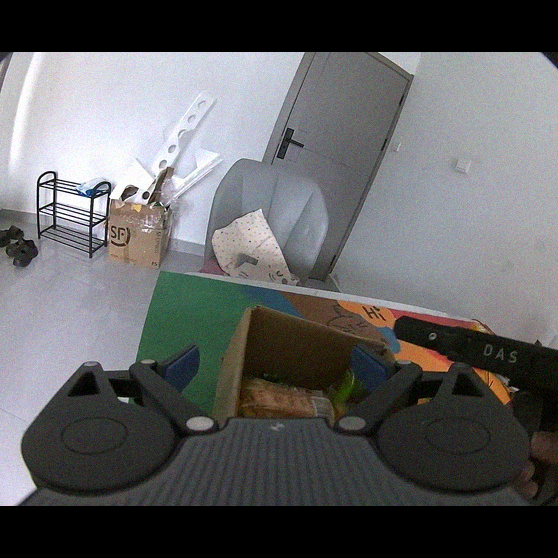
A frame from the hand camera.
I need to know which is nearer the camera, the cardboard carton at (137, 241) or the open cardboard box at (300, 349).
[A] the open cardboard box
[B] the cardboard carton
[A] the open cardboard box
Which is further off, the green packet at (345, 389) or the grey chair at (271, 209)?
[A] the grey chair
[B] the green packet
[A] the grey chair
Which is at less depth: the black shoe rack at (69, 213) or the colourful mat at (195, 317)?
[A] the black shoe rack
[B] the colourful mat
[B] the colourful mat
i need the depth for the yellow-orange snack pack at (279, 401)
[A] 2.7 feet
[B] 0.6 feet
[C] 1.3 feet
[B] 0.6 feet
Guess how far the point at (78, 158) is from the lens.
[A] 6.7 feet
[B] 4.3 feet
[B] 4.3 feet
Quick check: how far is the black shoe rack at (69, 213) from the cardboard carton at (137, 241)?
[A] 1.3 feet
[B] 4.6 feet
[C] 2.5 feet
[C] 2.5 feet
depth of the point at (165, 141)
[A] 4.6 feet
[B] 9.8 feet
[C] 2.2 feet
[A] 4.6 feet
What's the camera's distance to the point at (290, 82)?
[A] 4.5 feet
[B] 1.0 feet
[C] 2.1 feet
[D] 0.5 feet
[A] 4.5 feet
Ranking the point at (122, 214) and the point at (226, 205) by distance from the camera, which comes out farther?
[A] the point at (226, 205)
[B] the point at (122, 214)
[B] the point at (122, 214)
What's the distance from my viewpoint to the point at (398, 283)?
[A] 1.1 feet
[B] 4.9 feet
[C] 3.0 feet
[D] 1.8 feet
[B] 4.9 feet
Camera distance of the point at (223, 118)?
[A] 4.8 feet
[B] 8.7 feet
[A] 4.8 feet
